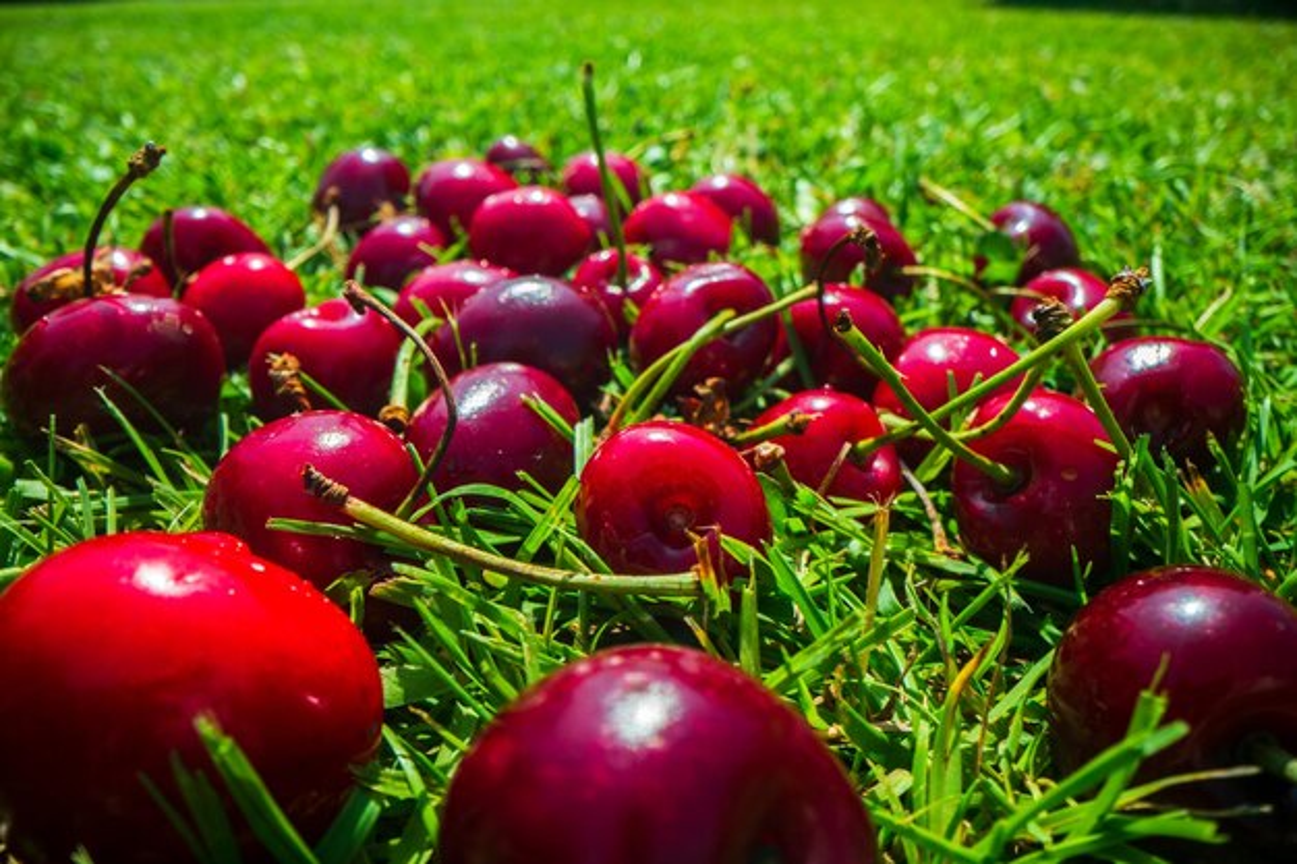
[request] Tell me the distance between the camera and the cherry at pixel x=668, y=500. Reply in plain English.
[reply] It's about 17.7 cm away.
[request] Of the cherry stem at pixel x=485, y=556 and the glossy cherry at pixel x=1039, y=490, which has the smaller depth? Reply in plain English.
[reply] The cherry stem sits closer.
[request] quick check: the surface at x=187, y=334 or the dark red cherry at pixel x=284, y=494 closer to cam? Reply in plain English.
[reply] Going with the dark red cherry at pixel x=284, y=494.
